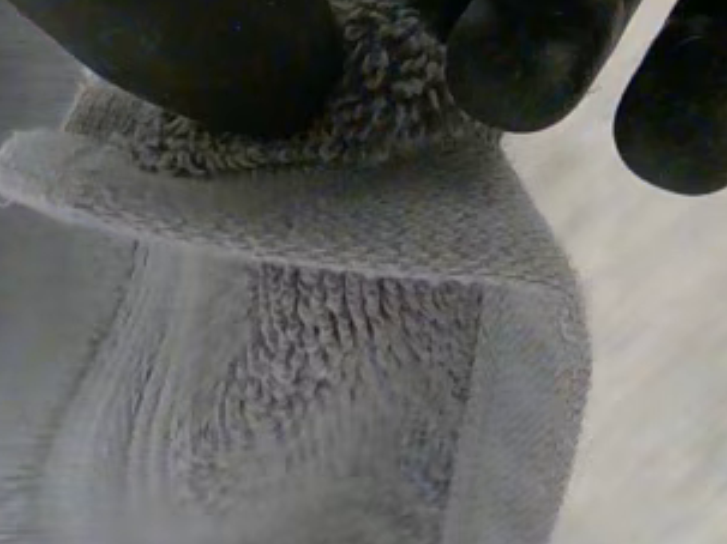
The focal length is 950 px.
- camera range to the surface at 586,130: 58.2 centimetres
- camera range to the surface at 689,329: 54.9 centimetres
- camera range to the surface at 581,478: 56.4 centimetres
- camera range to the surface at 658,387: 55.2 centimetres
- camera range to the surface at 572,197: 58.1 centimetres
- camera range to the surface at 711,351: 54.4 centimetres
